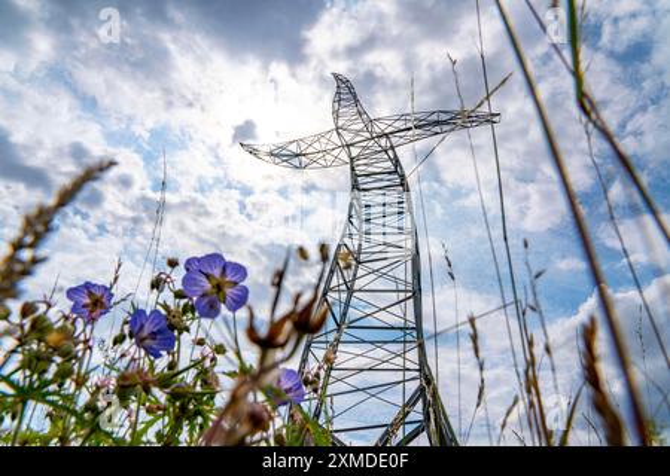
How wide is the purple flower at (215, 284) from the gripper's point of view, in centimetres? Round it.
4
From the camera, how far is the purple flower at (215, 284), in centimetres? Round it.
34
